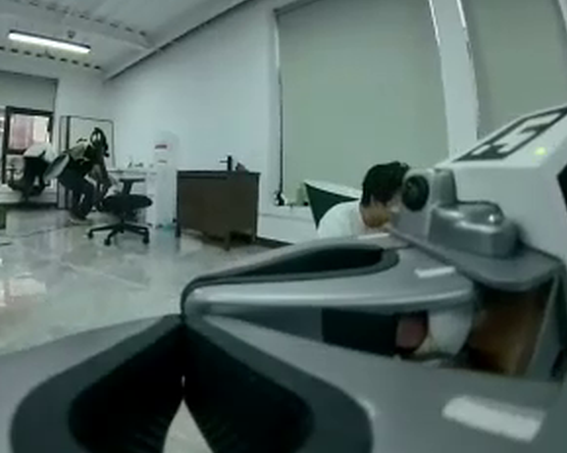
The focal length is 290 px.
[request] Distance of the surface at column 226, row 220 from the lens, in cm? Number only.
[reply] 260
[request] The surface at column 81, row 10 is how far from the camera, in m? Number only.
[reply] 2.41
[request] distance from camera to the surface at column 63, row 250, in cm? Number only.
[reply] 194
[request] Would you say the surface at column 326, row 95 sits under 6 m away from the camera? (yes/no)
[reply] Yes.
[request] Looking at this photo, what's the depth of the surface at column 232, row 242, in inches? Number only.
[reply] 116
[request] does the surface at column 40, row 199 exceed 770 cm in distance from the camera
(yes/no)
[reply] No.
